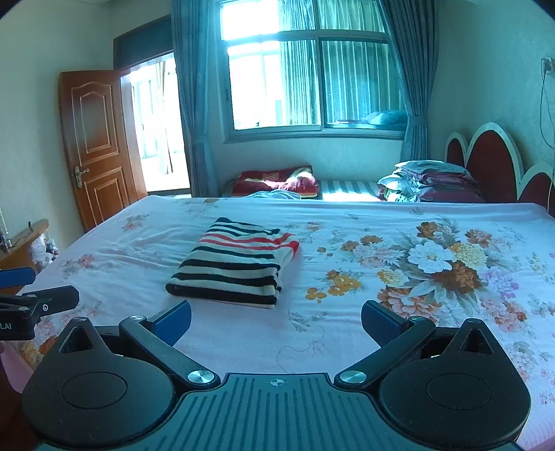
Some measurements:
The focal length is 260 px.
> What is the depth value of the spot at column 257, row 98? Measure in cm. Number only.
217.8
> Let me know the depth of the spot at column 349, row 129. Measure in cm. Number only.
205.7
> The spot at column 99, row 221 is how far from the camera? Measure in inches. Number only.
82.8
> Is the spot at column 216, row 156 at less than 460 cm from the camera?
yes
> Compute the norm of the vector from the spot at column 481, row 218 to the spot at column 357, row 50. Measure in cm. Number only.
192.9
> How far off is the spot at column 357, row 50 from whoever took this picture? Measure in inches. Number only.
69.4
